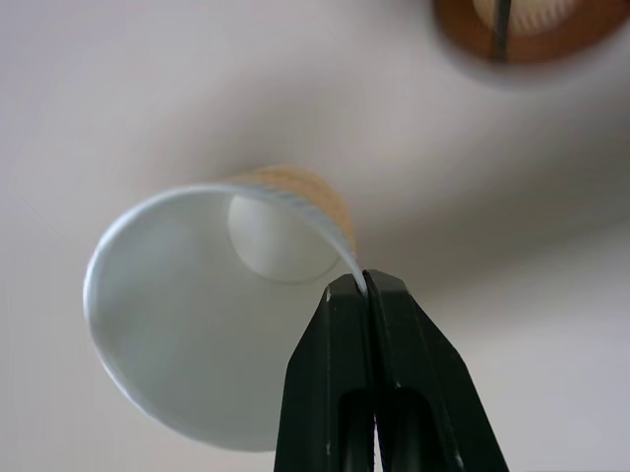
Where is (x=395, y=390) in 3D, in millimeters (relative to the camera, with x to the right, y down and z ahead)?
(13, 24, 61)

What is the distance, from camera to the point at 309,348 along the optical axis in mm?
70

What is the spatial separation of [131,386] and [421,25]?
0.782ft

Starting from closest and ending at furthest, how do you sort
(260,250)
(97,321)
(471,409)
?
(471,409) → (97,321) → (260,250)

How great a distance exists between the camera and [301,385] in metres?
0.064

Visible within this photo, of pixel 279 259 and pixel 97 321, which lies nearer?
pixel 97 321

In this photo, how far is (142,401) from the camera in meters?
0.090

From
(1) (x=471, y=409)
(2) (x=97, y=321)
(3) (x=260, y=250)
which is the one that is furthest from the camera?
(3) (x=260, y=250)

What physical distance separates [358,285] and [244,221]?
0.085 meters

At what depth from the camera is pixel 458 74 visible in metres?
0.225

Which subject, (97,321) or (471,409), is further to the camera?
(97,321)

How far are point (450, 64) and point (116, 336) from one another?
0.223 m

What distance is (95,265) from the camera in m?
0.089

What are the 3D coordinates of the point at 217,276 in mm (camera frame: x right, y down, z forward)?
(-38, 15, 151)

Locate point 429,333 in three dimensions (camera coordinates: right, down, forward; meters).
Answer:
(0.021, 0.017, 0.070)

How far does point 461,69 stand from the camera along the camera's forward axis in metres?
0.224

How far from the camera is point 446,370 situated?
0.212 ft

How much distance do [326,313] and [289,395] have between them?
0.017m

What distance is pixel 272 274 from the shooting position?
16.6 centimetres

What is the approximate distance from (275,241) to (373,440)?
10.7cm

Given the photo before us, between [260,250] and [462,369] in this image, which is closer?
[462,369]

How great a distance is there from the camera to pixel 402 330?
6.9cm
